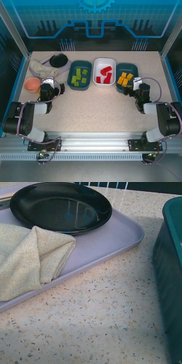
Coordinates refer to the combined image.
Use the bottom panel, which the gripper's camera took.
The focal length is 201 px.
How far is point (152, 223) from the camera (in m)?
0.328
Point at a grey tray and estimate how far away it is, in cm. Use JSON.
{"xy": [112, 238], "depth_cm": 28.2}
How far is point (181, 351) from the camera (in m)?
0.159
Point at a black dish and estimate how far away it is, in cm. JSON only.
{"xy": [61, 208], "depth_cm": 31.4}
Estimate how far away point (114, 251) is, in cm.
25.6
